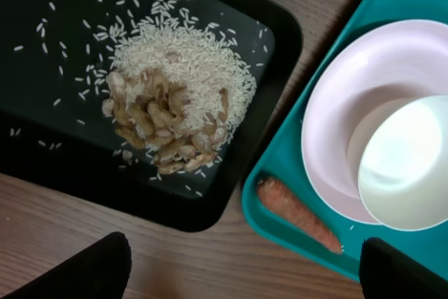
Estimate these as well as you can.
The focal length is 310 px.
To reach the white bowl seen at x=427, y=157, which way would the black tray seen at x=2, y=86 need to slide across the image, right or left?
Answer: right
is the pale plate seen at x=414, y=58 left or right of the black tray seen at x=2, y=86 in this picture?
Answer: right
